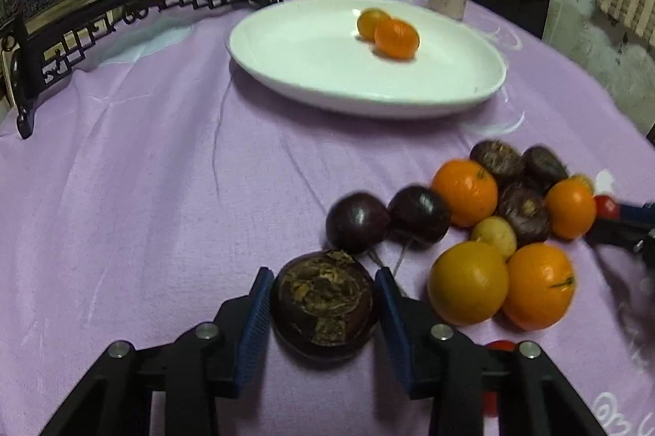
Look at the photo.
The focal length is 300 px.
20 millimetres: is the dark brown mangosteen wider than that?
yes
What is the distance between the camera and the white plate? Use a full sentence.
In this image, the depth of the white plate is roughly 249 millimetres.
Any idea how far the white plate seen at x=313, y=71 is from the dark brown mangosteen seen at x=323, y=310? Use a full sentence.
Measured point to point, the white plate and the dark brown mangosteen are 211 millimetres apart.
